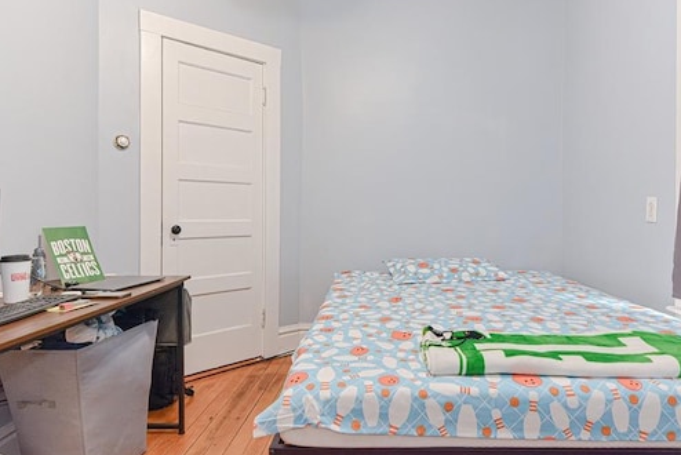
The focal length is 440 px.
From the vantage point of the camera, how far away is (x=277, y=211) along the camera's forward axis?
3.11m

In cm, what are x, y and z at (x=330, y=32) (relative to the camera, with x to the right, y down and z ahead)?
(-7, -142, 319)

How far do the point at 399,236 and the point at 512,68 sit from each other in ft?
4.81

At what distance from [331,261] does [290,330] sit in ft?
1.88

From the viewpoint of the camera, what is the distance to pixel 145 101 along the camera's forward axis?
2.56 meters

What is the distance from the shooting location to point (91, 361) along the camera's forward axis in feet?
5.43

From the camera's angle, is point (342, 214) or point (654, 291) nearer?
point (654, 291)

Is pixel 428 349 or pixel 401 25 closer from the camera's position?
pixel 428 349

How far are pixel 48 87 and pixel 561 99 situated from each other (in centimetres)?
310

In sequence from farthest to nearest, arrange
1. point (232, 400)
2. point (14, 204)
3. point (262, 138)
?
point (262, 138) → point (232, 400) → point (14, 204)

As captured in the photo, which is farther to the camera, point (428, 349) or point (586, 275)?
point (586, 275)

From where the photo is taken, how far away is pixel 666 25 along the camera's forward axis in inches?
74.0

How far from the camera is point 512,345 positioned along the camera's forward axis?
4.28 feet

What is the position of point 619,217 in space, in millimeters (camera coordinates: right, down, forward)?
(1516, -57, 2323)

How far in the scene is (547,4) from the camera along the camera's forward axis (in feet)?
10.00

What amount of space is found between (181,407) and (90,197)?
1179 mm

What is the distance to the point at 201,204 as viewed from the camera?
2803 millimetres

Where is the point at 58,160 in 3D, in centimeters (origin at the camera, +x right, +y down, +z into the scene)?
(-134, -32, 218)

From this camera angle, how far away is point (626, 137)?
87.7 inches

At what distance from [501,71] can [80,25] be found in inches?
103

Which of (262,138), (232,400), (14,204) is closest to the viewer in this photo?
(14,204)

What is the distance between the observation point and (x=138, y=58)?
8.30ft

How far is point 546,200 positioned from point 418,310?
171 centimetres
